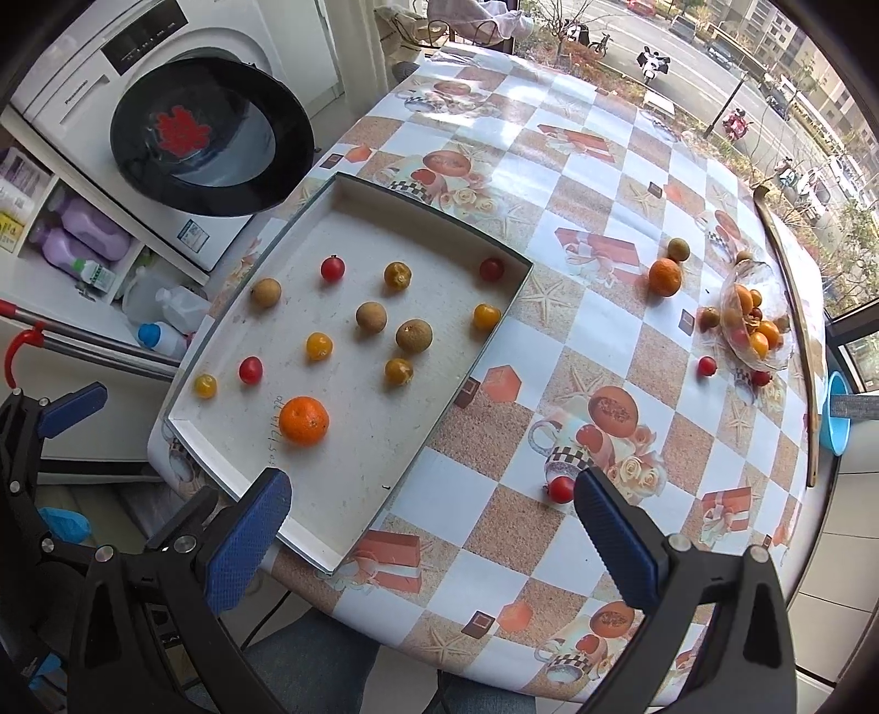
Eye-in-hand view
More than 5 cm wide: is that true of the small tan round fruit located at (413, 335)? (Y/N) -> N
depth from camera for the small tan round fruit located at (413, 335)
In cm, please. -> 24.9
the depth at the red cherry tomato located at (251, 368), in cm? -> 25.6
